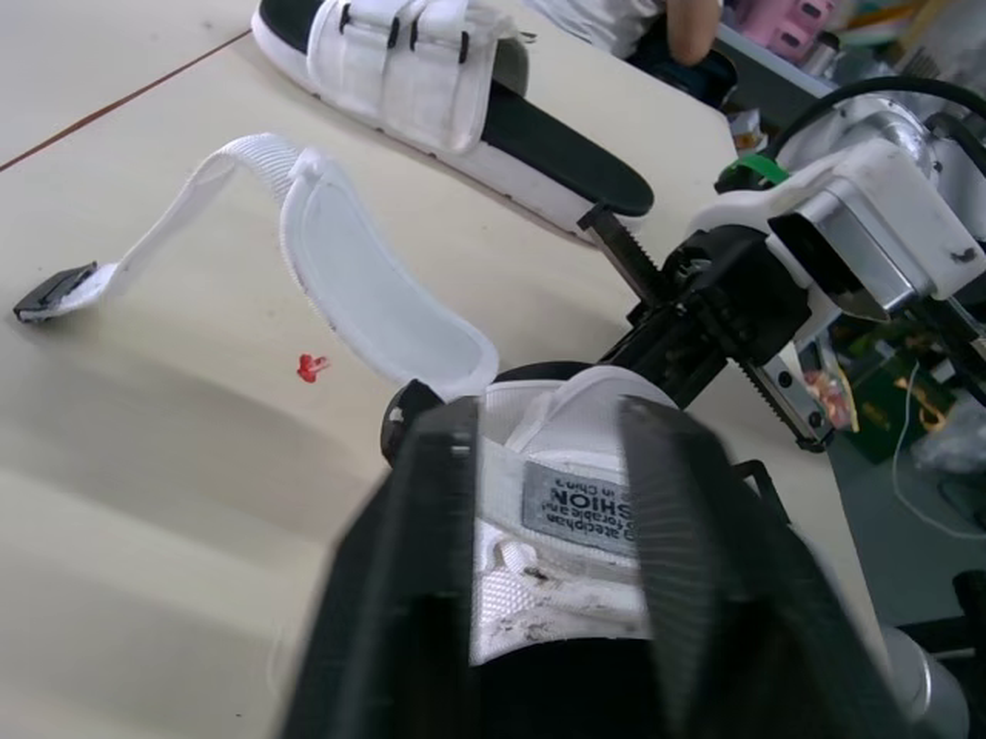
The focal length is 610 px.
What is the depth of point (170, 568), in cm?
16.3
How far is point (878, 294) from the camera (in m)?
0.157
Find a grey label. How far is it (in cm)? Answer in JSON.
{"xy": [576, 508], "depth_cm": 12.0}
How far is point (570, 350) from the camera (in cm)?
29.5
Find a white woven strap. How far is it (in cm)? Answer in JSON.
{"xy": [405, 65], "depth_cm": 32.8}
